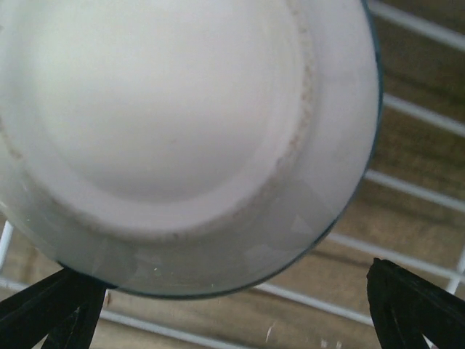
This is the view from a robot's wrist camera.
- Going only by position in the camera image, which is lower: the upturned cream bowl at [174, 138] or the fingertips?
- The fingertips.
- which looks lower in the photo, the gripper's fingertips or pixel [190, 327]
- Pixel [190, 327].
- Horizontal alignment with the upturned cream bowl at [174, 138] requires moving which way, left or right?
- Left.
